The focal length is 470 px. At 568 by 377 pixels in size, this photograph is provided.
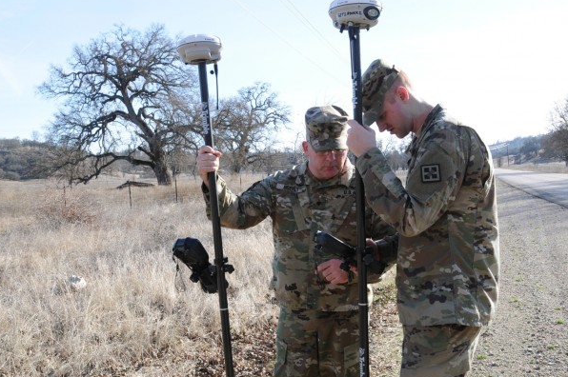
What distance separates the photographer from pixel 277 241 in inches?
125

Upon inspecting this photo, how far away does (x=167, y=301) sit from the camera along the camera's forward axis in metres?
5.65

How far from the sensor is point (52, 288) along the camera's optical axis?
6071 mm

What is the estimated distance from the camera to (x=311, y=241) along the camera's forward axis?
3060 millimetres

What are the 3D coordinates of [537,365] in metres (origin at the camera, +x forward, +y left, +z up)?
(4.36, -2.32, -1.62)

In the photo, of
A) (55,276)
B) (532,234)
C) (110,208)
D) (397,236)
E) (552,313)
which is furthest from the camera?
(110,208)

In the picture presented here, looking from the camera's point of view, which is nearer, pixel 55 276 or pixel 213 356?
pixel 213 356

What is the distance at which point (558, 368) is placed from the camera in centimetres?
426

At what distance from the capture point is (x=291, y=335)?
304 centimetres

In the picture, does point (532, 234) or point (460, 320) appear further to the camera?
point (532, 234)

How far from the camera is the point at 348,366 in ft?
9.86

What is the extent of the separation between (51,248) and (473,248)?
9.56 m

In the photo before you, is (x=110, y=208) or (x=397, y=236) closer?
(x=397, y=236)

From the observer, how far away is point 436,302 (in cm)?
206

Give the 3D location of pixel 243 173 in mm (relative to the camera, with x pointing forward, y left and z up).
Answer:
(39126, 3346, 1220)

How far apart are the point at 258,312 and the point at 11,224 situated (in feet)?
42.2

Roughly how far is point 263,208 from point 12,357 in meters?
2.79

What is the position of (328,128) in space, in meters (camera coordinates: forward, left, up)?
(2.94, -0.27, 0.37)

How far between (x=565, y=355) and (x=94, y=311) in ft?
15.6

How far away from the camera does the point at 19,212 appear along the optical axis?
18.6 metres

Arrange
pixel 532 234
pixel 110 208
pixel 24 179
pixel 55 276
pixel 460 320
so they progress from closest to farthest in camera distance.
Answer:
pixel 460 320 → pixel 55 276 → pixel 532 234 → pixel 110 208 → pixel 24 179

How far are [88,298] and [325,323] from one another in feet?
12.1

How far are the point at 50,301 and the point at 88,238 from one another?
5693 millimetres
